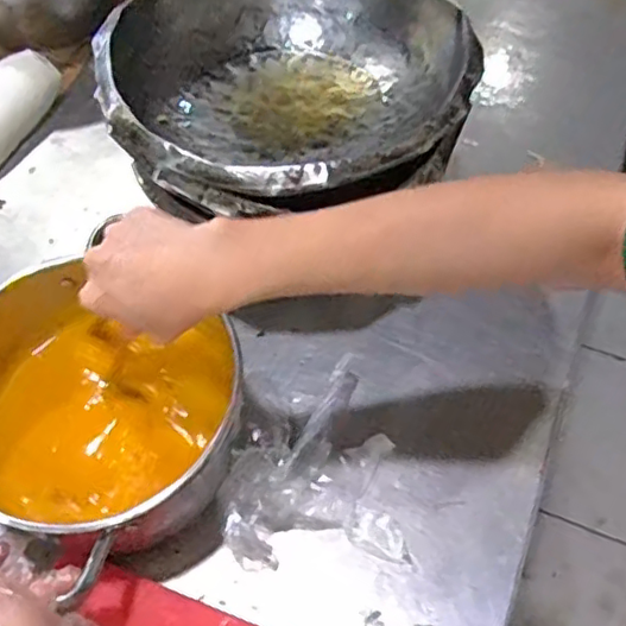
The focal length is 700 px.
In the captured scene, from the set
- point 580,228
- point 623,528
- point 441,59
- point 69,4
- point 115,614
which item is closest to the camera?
point 580,228

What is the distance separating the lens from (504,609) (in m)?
0.493

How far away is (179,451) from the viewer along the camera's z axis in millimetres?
519

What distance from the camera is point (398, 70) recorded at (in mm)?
629

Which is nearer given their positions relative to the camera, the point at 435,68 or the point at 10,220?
the point at 435,68

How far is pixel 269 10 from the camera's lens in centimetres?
65.9

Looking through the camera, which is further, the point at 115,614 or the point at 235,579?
the point at 235,579

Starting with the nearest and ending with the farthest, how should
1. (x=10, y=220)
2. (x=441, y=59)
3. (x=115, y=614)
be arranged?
(x=115, y=614) → (x=441, y=59) → (x=10, y=220)

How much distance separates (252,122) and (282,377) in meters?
0.223

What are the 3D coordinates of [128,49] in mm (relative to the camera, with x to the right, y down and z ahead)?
(-149, -212, 567)

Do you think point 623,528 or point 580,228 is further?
point 623,528

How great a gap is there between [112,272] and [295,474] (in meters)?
0.212

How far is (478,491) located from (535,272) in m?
0.241

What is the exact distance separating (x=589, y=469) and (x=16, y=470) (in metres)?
1.239

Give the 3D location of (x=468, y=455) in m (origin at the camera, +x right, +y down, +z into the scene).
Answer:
(0.124, 0.114, 0.560)

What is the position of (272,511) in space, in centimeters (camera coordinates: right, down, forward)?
(-3.0, 14.5, 50.3)

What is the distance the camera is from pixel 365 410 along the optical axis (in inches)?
22.50

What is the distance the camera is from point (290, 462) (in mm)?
507

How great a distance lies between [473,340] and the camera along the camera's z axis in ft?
2.047

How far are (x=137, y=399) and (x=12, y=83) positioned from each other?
398 millimetres

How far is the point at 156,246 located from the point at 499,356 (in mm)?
349

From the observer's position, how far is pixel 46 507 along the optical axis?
482 millimetres

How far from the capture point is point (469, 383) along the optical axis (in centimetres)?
60.7
